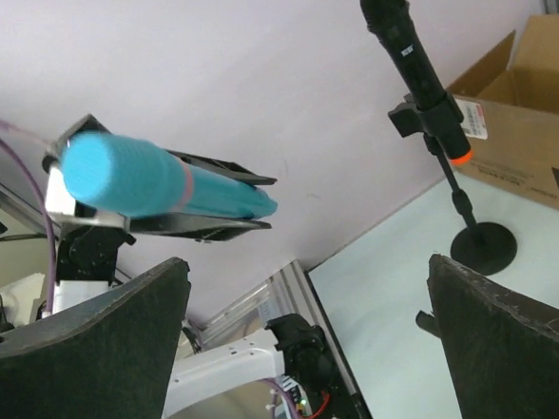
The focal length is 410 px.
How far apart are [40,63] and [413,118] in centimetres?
56.3

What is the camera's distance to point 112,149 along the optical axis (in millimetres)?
210

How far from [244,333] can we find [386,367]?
34.8 centimetres

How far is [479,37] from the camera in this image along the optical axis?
2.570ft

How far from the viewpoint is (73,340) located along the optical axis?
3.11 inches

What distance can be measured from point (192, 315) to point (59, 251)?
0.58 m

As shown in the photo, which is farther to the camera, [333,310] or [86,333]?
[333,310]

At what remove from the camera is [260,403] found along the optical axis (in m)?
0.73

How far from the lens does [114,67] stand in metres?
0.68

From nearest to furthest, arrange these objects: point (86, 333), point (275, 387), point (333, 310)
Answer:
point (86, 333)
point (275, 387)
point (333, 310)

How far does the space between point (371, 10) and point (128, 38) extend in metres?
0.41

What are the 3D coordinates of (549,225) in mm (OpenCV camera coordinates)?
(450, 27, 647)

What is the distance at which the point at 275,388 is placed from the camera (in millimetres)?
733

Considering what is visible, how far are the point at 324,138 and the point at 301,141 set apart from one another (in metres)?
0.05

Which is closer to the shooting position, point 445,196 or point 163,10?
point 163,10

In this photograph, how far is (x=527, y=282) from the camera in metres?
0.61

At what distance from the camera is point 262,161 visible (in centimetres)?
81.6

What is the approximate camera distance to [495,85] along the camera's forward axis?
2.571ft

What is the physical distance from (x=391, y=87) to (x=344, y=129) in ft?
0.40

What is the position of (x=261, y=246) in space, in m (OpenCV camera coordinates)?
(-0.037, 0.083, 0.918)

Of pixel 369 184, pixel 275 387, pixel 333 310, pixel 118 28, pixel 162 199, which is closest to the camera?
pixel 162 199

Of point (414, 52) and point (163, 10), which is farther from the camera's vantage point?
point (163, 10)

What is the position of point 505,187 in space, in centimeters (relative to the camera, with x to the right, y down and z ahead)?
(41.9, -4.1, 72.8)
